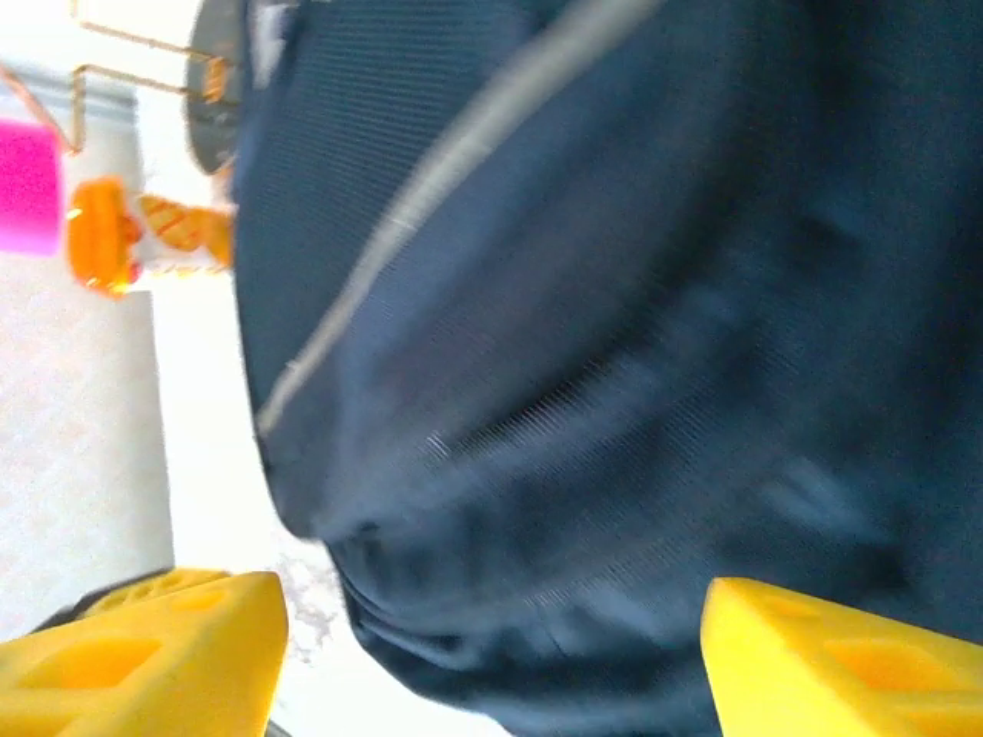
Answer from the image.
The estimated depth of the navy fabric seen at (670, 356) from the camera is 12.0cm.
Relative to the end effector, the navy fabric seen at (670, 356) falls on the right.
In the gripper's camera frame, the direction toward the navy fabric seen at (670, 356) is up.
